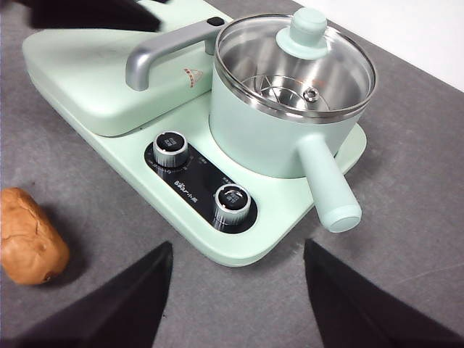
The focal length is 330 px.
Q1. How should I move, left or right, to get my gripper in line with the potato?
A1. Left

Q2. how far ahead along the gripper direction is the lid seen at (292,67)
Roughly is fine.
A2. 8 in

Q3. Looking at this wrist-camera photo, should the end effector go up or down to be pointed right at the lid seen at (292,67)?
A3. Up

